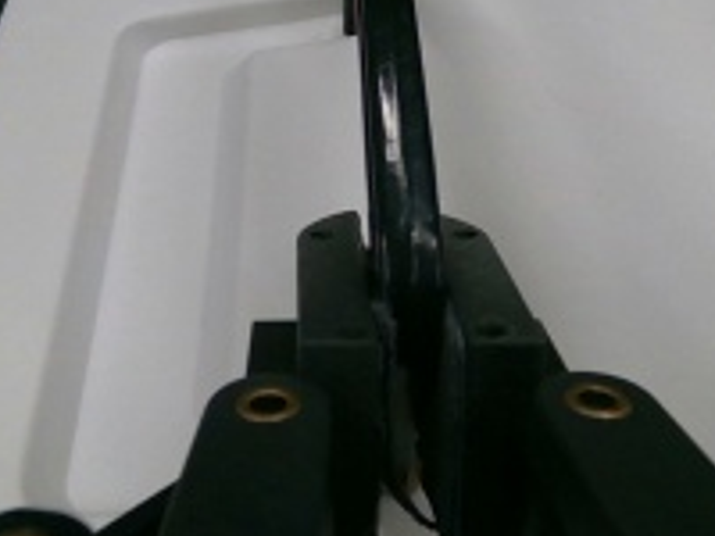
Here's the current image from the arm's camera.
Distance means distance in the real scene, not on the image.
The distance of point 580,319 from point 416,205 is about 0.079 metres.
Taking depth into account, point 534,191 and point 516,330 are 0.104 metres apart.
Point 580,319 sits 0.152 metres from the camera.
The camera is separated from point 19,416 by 0.152 metres.
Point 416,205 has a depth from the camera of 0.084 metres.
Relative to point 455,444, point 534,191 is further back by 0.095 metres.
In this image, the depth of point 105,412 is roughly 0.164 metres.
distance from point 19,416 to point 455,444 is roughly 0.106 metres
